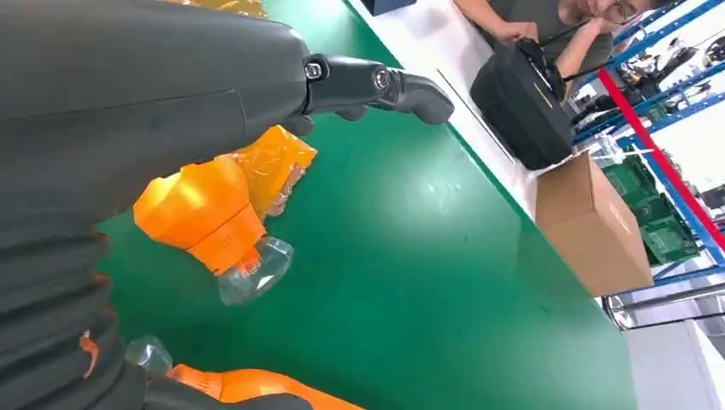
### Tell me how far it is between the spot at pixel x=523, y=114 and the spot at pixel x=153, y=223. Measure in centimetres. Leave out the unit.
74.9

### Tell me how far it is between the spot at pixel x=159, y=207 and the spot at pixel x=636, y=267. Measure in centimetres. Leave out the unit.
75.3

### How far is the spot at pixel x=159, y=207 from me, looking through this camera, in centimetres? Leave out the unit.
23.3

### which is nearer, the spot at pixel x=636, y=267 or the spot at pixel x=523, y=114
spot at pixel x=636, y=267

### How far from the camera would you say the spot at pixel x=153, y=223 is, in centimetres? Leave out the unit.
23.6

